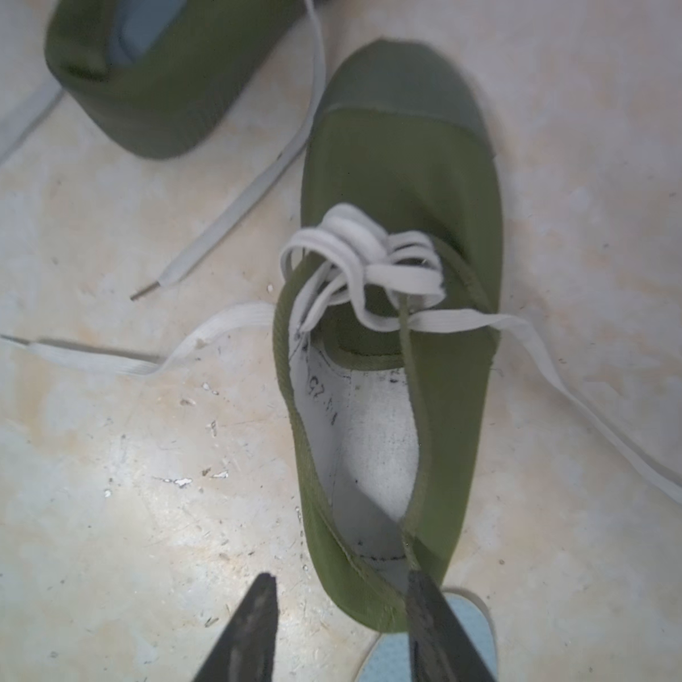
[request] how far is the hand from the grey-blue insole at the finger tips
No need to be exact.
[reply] 22 cm
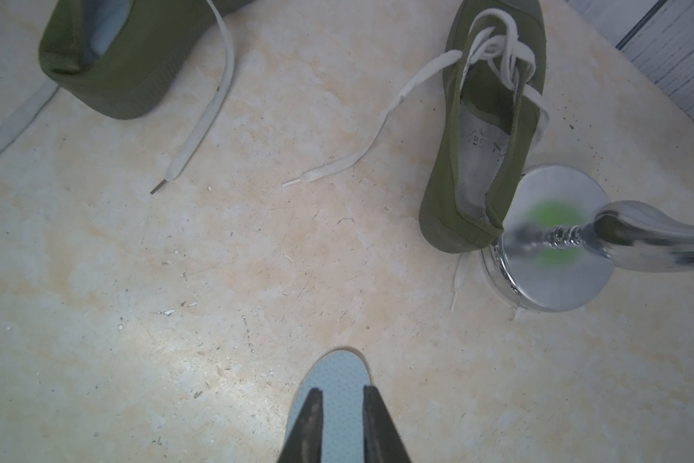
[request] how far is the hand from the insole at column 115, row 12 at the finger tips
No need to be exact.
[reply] 30 cm
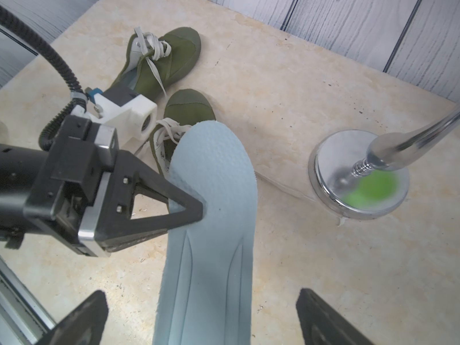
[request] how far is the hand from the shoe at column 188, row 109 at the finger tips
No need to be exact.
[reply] 31 cm
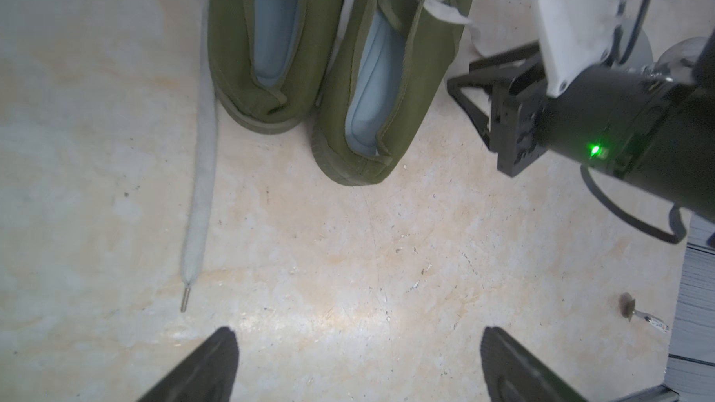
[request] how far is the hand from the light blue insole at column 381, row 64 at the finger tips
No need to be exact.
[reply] 17 cm
